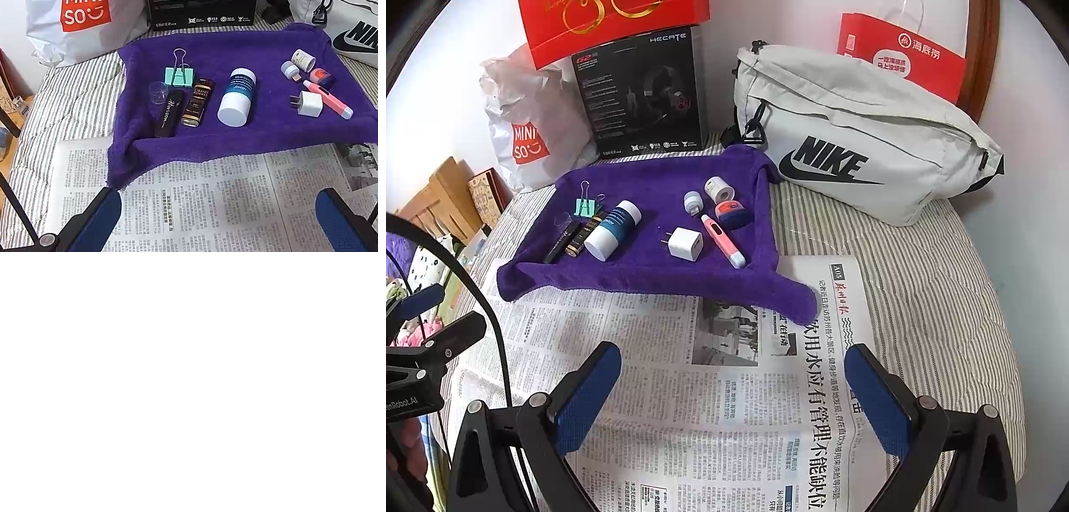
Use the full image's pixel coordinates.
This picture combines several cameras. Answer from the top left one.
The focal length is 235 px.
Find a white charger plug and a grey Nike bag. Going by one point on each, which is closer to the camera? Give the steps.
White charger plug: pixel (310, 104), depth ≈ 29.2 cm
Grey Nike bag: pixel (368, 17), depth ≈ 32.9 cm
Comparison: 29.2 < 32.9
Answer: white charger plug
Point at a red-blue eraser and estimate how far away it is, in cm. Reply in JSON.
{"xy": [321, 77], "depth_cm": 33.3}
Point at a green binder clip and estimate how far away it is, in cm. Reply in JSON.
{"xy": [179, 76], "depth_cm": 33.4}
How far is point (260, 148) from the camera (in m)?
0.27
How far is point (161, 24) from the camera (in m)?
0.43
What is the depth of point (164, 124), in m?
0.28
